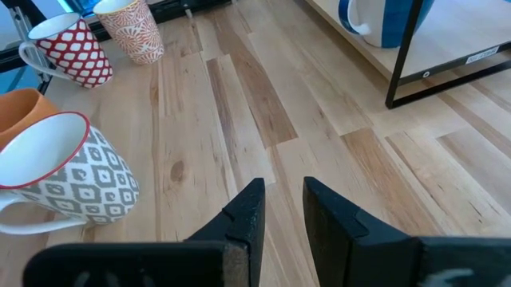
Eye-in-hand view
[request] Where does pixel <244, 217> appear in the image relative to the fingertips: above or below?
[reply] Below
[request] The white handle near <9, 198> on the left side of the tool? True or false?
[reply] True
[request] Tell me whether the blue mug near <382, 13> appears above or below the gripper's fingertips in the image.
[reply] Above
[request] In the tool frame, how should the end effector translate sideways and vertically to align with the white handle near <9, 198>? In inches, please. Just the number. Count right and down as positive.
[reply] -8.4, 2.3
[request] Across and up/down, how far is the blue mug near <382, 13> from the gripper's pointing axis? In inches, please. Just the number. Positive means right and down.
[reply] 4.7, -3.6
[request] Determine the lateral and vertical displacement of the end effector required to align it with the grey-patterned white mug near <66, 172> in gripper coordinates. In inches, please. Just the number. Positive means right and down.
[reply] -6.7, 1.6
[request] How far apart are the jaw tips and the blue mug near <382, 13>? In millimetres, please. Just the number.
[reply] 260
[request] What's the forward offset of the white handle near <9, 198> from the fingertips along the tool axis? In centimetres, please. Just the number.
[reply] 8.3
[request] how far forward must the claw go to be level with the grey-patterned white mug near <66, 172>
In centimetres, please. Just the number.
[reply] 9.4
